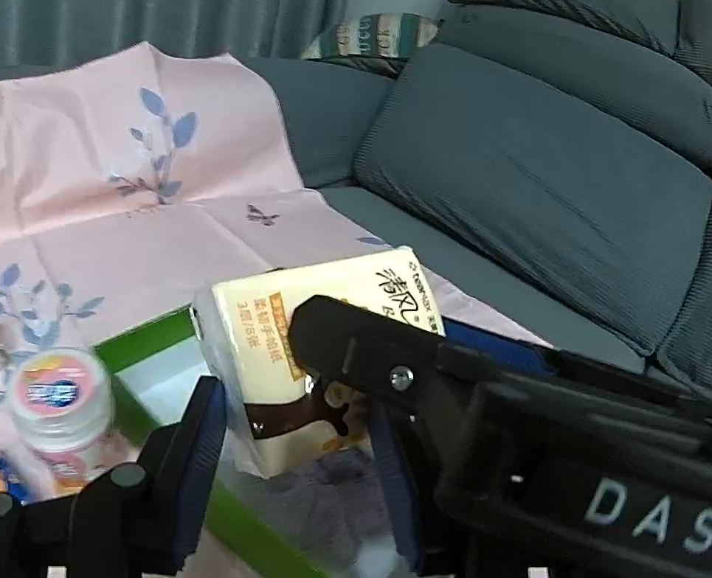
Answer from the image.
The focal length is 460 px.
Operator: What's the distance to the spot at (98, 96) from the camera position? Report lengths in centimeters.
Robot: around 53.3cm
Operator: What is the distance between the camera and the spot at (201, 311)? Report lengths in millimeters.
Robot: around 121mm
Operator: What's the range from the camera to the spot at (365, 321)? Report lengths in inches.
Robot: around 3.9in
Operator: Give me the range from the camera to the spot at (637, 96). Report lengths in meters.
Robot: around 0.683m
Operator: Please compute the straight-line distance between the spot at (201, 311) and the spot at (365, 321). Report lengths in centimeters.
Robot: around 5.0cm
